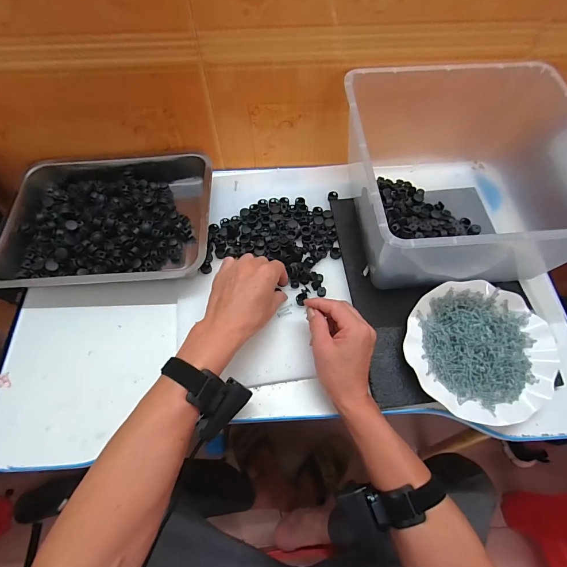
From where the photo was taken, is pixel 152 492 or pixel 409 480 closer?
pixel 152 492

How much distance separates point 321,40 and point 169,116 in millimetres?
246

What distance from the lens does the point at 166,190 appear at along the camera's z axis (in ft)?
1.91

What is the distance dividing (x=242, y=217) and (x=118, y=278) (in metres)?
0.21

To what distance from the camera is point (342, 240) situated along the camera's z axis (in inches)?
20.72

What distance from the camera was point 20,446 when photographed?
39.2 centimetres

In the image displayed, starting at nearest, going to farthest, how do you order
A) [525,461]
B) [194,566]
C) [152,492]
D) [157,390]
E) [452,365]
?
[152,492]
[157,390]
[452,365]
[194,566]
[525,461]

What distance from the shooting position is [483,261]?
0.46m

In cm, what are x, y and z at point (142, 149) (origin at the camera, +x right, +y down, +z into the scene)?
(-24.0, -22.4, 59.5)

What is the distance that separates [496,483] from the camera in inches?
36.19

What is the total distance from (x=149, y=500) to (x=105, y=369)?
0.773 ft

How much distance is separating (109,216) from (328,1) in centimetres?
40.0

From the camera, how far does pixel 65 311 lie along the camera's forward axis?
0.48 m

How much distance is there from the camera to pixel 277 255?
0.49 metres

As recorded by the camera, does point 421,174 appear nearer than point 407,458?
No

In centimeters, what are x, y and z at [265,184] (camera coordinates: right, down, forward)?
(-3.0, -16.5, 58.9)

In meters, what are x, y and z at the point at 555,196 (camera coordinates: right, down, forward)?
(0.433, -0.133, 0.533)

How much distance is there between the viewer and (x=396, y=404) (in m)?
0.40

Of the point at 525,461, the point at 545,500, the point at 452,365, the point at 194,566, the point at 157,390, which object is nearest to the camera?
the point at 157,390

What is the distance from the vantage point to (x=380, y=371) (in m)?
0.41

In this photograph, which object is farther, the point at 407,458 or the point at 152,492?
the point at 407,458

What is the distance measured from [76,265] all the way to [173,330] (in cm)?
17.3

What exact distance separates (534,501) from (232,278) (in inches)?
42.17
